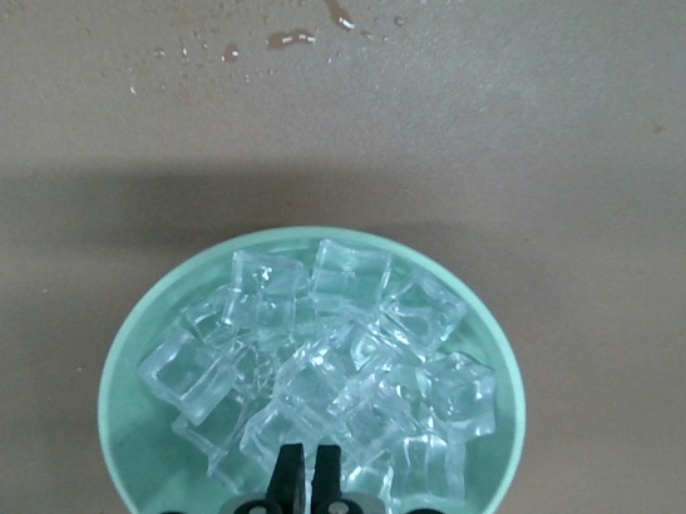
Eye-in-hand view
Distance of the ice near [460, 396] from the lens? Measure in millimetres. No need to be exact. Don't use digits.
one hundred sixty-five millimetres
What's the lateral misalignment of the ice near [460, 396] relative to the jaws? Measure in millimetres. No need to be exact. Don't use digits.
right by fifty-one millimetres
